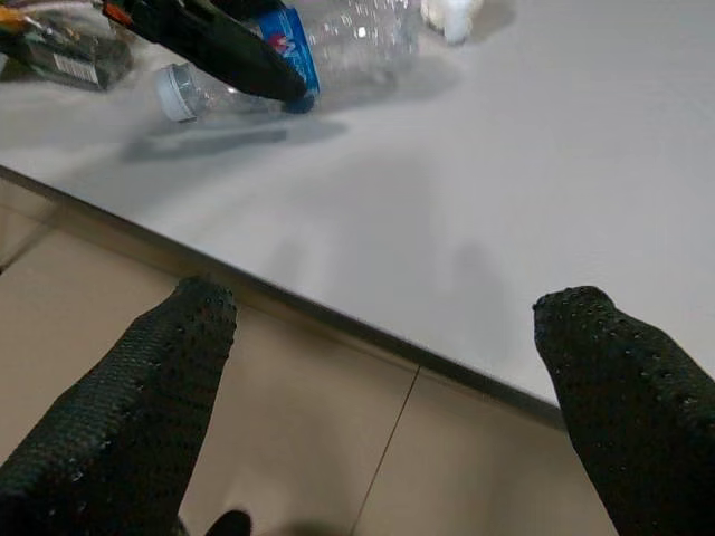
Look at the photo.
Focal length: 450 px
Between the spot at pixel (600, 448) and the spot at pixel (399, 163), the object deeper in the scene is the spot at pixel (399, 163).
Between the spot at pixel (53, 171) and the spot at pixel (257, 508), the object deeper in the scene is the spot at pixel (257, 508).
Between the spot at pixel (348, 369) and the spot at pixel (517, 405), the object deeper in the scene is the spot at pixel (348, 369).
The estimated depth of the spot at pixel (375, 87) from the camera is 277 millimeters.
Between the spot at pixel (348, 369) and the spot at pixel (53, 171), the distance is 659 millimeters.
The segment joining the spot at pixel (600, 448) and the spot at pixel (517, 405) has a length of 99 millimeters.
